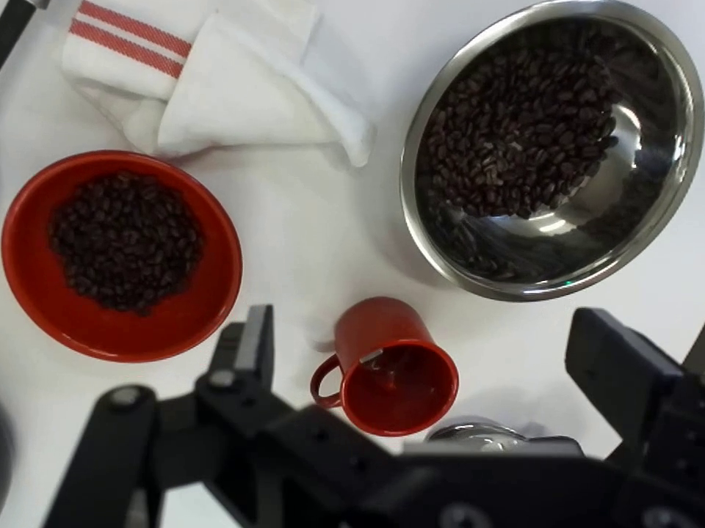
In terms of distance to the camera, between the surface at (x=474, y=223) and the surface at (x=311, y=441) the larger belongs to the surface at (x=474, y=223).
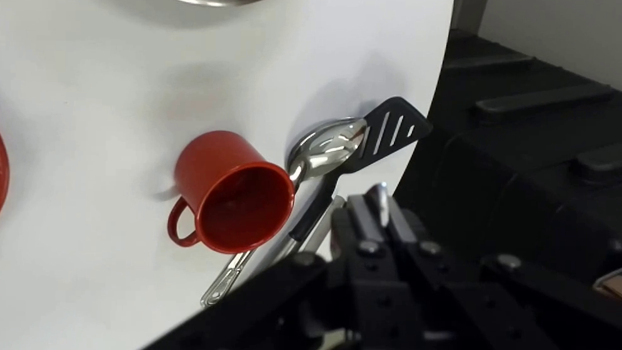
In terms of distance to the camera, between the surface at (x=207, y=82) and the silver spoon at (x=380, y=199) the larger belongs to the surface at (x=207, y=82).
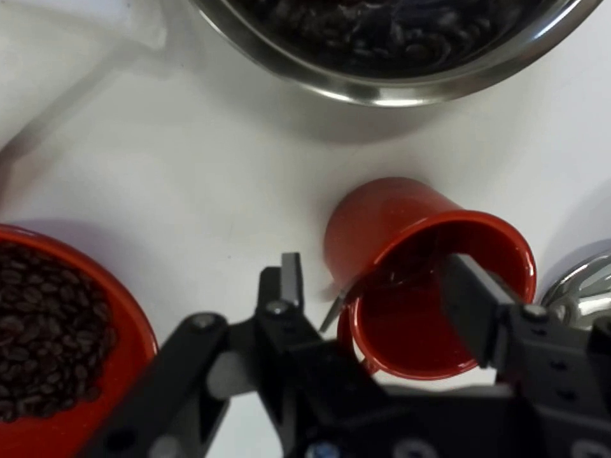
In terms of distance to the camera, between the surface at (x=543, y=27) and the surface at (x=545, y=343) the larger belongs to the surface at (x=543, y=27).
